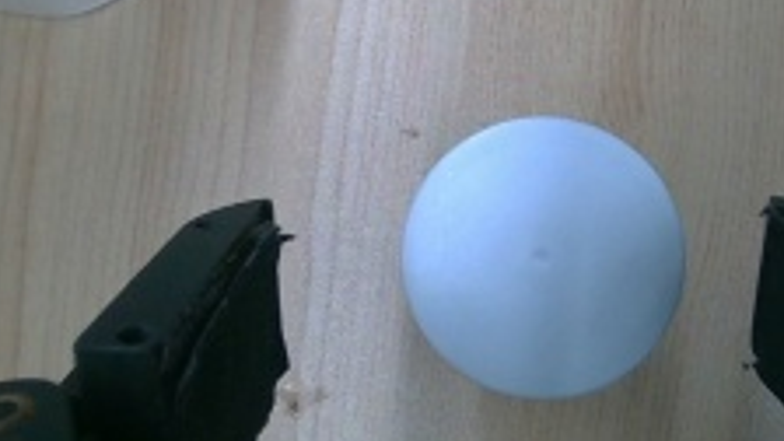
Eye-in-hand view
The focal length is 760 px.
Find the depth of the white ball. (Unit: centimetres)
11.0 cm

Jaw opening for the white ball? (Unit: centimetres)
4.0 cm

